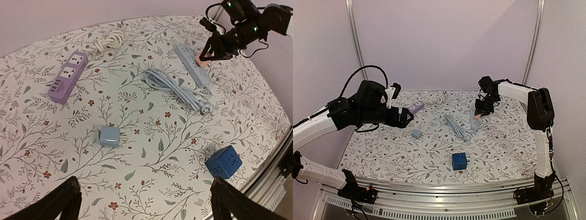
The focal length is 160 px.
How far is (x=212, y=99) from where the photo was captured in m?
0.45

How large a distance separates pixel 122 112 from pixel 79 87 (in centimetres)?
13.9

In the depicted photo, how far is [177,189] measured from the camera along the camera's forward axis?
0.32m

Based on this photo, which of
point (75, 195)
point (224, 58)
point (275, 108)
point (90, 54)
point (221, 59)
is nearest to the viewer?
point (75, 195)

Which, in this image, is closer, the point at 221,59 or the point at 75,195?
the point at 75,195

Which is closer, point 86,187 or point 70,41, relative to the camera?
point 86,187

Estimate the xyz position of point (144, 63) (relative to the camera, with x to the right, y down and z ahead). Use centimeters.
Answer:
(-0.1, -13.5, 46.6)

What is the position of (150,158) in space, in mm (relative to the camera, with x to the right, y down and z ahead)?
(12, 117, 343)

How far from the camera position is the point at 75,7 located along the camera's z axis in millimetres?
419

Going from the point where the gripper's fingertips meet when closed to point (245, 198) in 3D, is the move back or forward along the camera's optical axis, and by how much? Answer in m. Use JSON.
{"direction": "back", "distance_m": 0.032}

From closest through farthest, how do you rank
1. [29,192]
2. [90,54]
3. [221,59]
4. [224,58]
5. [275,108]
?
[29,192] → [224,58] → [221,59] → [90,54] → [275,108]

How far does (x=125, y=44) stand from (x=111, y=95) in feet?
0.66

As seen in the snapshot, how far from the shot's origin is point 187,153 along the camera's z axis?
363 mm

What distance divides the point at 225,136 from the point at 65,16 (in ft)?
2.10

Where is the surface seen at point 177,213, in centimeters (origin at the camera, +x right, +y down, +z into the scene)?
(7.4, 23.8, 29.4)

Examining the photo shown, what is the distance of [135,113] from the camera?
1.272 ft

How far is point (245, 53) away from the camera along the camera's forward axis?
67.0 centimetres

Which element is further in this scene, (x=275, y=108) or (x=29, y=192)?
(x=275, y=108)

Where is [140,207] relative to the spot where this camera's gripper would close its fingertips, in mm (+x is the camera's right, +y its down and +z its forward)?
(-11, 163, 196)

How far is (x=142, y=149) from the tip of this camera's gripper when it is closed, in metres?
0.26

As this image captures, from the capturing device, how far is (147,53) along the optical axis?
0.49m

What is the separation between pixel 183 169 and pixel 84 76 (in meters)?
0.36

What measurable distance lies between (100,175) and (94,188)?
1.41 inches

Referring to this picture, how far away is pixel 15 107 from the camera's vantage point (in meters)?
0.33

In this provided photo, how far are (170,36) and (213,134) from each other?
39.3cm

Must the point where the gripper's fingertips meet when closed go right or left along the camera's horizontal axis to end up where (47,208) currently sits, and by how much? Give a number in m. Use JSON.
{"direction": "left", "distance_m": 0.048}

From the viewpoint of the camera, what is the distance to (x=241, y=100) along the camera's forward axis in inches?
18.69
